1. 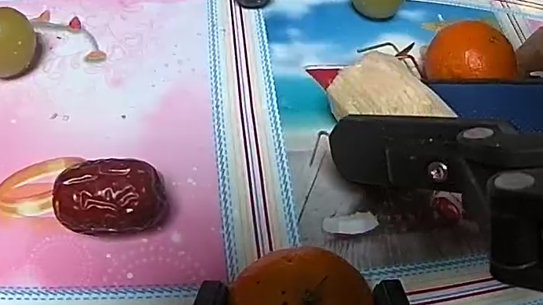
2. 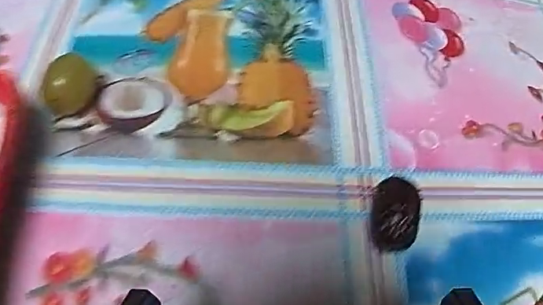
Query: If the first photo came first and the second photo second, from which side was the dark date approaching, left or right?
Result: left
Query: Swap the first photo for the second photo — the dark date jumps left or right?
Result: right
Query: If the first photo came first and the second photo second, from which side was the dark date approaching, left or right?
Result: left
